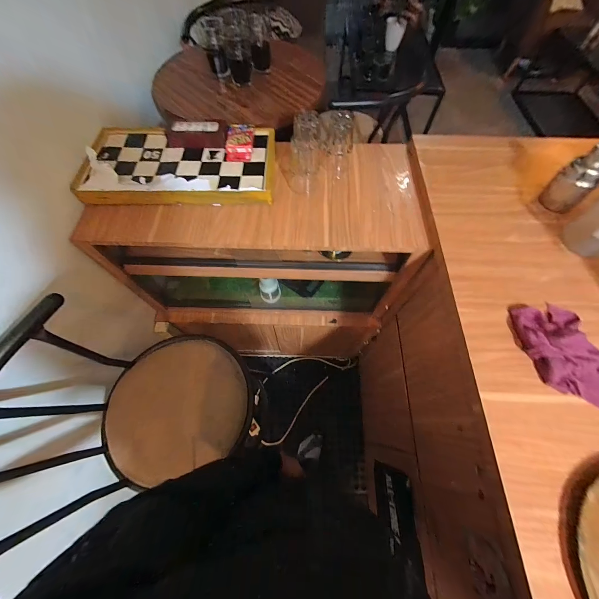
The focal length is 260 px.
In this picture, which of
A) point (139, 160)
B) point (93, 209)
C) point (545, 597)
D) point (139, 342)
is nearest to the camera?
point (545, 597)

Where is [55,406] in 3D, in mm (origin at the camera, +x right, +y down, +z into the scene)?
(-619, 270, 648)

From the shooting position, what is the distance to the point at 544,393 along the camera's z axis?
0.452 m

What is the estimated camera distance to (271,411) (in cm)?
140.0

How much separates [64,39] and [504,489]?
124.3 cm

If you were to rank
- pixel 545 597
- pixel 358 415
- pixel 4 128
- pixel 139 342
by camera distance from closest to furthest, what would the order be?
pixel 545 597
pixel 4 128
pixel 139 342
pixel 358 415

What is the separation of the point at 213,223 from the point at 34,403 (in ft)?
1.953

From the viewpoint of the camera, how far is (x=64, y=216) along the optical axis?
0.601 metres

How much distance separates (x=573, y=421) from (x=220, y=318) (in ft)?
3.350

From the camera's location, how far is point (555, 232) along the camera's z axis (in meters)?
0.631

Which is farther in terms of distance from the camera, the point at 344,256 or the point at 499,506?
the point at 344,256

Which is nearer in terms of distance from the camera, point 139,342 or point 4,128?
point 4,128

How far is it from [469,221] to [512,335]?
29.0cm

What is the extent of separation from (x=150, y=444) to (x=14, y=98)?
766mm

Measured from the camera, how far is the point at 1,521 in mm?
443

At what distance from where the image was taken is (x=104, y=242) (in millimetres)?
652

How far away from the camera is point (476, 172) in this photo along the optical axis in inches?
27.83

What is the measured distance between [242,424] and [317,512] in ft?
2.619

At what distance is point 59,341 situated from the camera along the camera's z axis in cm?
54.8

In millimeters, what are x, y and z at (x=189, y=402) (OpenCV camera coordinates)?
(-289, 271, 675)

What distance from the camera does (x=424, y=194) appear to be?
2.202 feet

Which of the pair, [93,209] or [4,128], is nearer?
[4,128]

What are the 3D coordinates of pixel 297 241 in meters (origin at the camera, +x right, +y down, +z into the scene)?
(-0.006, -0.144, 0.637)
